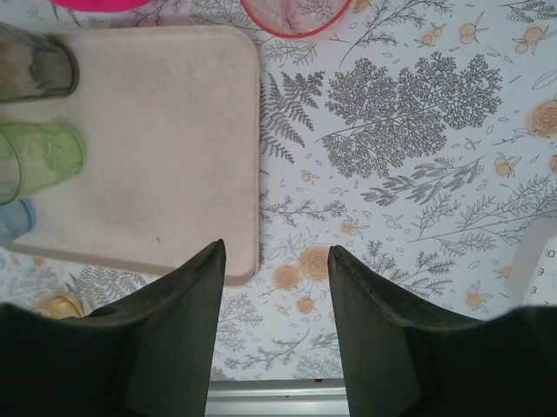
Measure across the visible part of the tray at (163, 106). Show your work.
Actual size ≈ 27.6 cm
Edges: (129, 29), (129, 270)
Apparent size = 270 − 29 = 241 px
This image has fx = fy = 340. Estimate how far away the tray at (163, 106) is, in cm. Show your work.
Depth = focal length × actual size / apparent size = 340 × 27.6 / 241 = 38.9 cm
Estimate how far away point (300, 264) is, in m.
0.371
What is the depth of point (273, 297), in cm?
39.1
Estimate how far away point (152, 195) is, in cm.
38.9
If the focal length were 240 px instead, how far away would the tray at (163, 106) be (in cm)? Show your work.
Depth = focal length × actual size / apparent size = 240 × 27.6 / 241 = 27.5 cm
